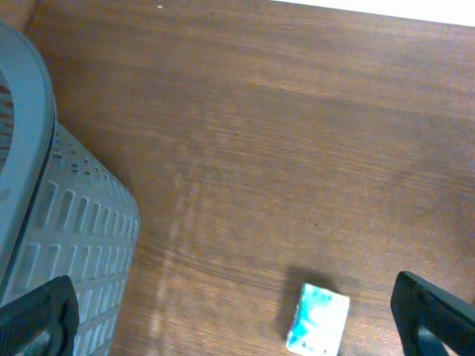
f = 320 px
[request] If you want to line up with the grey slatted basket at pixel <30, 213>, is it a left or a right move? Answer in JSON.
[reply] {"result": "left"}
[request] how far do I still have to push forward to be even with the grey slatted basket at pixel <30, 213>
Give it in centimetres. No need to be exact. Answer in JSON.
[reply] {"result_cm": 6}
